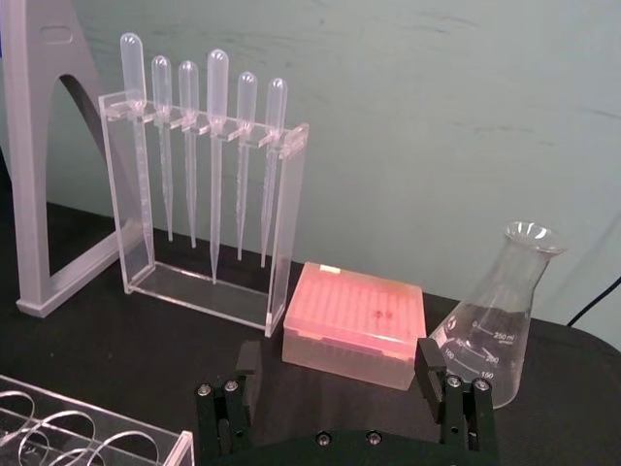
Operator: What's the length of the vector from the conical flask at pixel 500,316 to the surface at 218,318 in inches?
Robot: 9.6
Operator: depth check: the surface at 523,330 beyond the surface at 394,51? (Y/N)
Robot: N
Operator: How far is the conical flask at pixel 500,316 from me, looking through this camera in inches?
Robot: 11.2
Operator: Depth to the surface at 218,318, please. (Unit: inches)
Robot: 14.3
Operator: What's the straight distance from the surface at 118,27 over to the surface at 70,61 in inches?
Robot: 17.0
Operator: I want the one farther from the camera, the surface at 118,27 or the surface at 221,349.
Robot: surface at 118,27
Operator: Which is farther from the spot the photo was taken from, the surface at 70,61 or the surface at 440,63?
Robot: surface at 440,63
